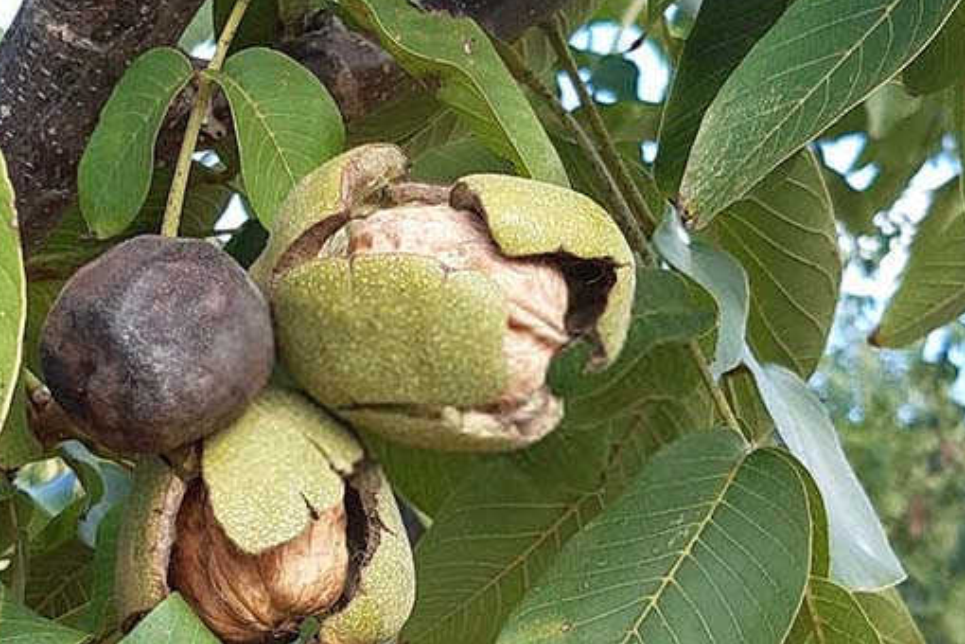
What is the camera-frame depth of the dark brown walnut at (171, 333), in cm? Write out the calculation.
Edge pixels: (37, 346), (275, 346)
Physical size parallel to the image plane: about 8.0 cm
Size in pixels = 275 - 37 = 238 px
Focal length: about 2020 px
Depth = focal length * physical size / size in pixels = 2020 * 8.0 / 238 = 67.9 cm
